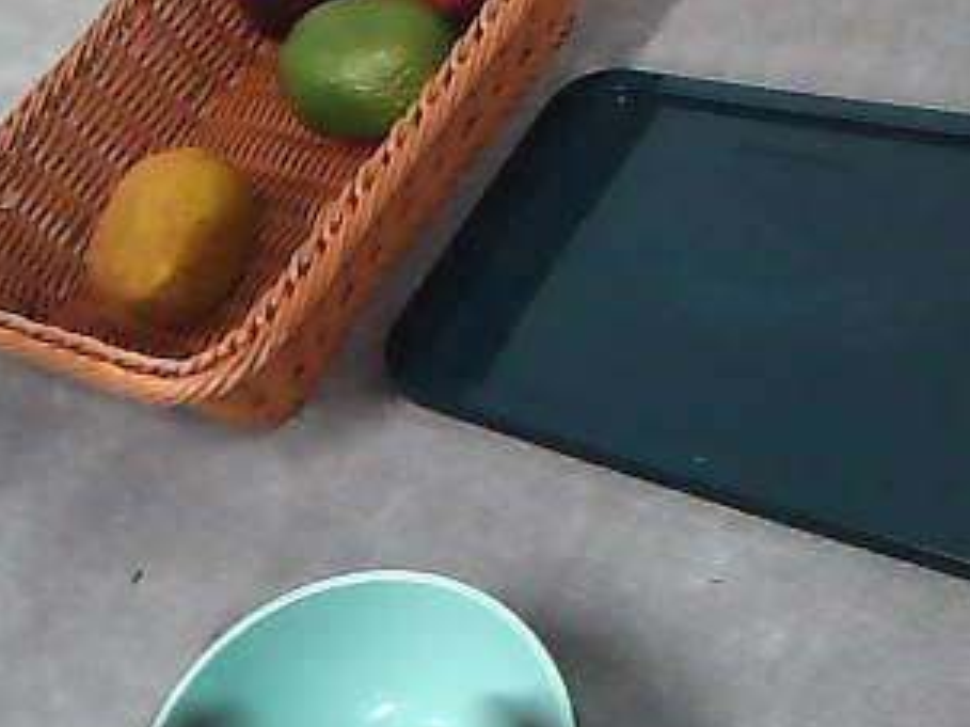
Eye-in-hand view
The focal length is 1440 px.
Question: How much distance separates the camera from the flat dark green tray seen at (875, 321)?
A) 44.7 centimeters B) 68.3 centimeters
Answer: A

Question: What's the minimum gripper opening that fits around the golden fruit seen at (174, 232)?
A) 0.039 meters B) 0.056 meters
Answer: B

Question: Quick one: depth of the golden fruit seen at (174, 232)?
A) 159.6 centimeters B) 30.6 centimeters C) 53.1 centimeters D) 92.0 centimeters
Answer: C

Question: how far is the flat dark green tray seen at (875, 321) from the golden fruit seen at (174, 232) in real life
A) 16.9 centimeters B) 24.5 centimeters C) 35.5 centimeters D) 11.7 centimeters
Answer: B

